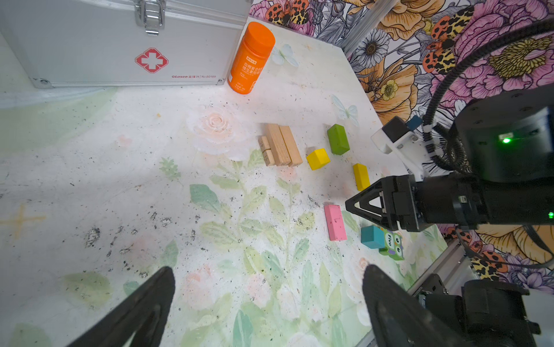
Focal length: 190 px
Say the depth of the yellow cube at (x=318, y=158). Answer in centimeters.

38.7 cm, roughly.

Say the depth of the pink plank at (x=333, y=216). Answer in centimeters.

36.3 cm, roughly.

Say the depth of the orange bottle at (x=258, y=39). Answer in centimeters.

31.1 cm, roughly.

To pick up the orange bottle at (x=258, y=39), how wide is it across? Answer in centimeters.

Something like 5.1 cm.

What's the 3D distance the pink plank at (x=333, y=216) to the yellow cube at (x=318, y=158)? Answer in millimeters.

They're about 107 mm apart.

